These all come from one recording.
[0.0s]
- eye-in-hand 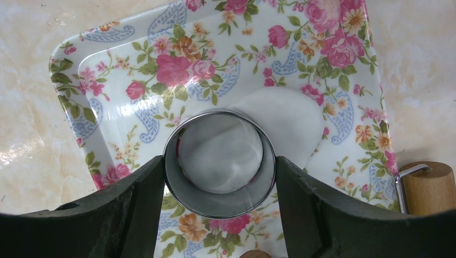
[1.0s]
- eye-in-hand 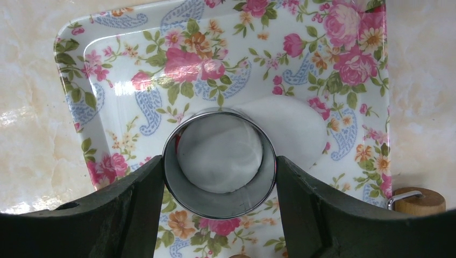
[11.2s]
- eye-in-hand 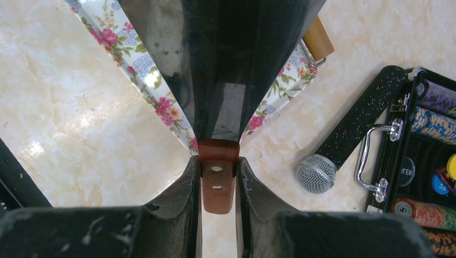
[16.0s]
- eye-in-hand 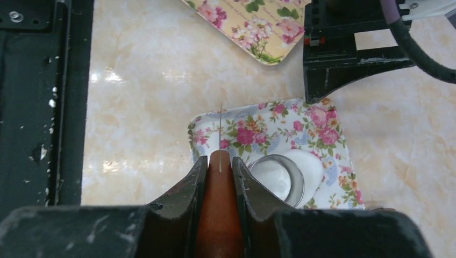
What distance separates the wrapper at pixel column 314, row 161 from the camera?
31.7 cm

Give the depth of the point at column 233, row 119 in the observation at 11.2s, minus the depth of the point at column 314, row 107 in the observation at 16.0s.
-24.0 cm

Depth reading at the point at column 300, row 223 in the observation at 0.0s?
10.2 cm

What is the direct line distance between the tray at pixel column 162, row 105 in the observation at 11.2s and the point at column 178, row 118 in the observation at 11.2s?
2.6 cm

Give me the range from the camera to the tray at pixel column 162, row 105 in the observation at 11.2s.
28.5 cm

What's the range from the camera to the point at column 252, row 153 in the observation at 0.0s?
17.6 cm

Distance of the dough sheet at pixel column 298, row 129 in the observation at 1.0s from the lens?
16.5 cm

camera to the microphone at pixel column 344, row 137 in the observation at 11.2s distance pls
32.5 cm

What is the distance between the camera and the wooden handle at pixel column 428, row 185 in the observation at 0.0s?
16.4 cm

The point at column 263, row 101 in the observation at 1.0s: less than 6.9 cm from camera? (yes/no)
No

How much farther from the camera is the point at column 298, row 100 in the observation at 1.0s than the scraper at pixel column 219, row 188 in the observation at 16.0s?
6.3 cm

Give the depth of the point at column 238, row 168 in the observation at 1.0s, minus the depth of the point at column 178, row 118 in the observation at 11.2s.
-11.7 cm

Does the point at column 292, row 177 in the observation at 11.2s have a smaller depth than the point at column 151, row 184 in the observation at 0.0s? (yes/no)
No

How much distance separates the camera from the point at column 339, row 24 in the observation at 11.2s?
35.0 cm

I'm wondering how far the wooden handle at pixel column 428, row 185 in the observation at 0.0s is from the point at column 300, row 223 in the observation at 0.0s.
12.6 cm

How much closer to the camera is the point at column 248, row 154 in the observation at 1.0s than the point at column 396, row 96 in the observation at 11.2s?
18.2 cm

